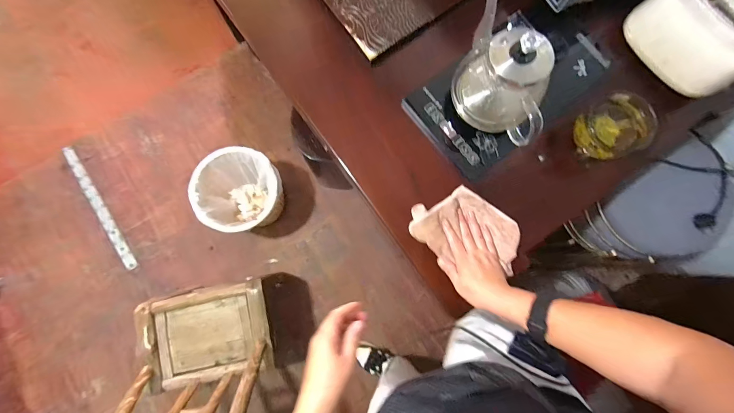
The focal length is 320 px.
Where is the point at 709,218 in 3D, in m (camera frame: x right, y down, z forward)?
(0.679, 0.025, 0.631)

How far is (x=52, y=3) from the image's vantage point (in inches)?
51.77

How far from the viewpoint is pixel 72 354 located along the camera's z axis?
1.098 metres

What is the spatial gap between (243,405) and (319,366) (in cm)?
45.9

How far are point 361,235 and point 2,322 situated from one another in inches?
49.48

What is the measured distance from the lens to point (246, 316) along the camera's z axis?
901mm

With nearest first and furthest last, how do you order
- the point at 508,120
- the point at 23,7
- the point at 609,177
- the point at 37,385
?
the point at 508,120 < the point at 609,177 < the point at 37,385 < the point at 23,7

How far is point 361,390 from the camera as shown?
1.063 metres

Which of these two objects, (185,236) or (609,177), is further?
(185,236)

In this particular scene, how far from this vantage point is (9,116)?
3.781 ft

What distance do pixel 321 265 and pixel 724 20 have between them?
112.4 cm

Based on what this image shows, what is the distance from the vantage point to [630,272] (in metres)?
1.098

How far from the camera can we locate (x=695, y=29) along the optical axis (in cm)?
50.6

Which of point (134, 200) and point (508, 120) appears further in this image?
point (134, 200)

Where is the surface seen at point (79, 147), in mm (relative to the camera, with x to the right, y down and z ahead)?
(-1072, -221, 1184)

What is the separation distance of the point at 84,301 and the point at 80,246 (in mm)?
194

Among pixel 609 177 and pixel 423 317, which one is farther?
pixel 423 317

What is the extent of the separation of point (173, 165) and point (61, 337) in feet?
2.265

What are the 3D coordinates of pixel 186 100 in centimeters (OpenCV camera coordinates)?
(-66.8, -39.4, 117.8)

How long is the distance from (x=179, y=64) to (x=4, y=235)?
87.1cm

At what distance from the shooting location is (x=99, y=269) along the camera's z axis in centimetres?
116.8

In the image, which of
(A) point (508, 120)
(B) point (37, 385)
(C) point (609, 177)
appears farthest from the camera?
(B) point (37, 385)

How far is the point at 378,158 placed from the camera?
587mm
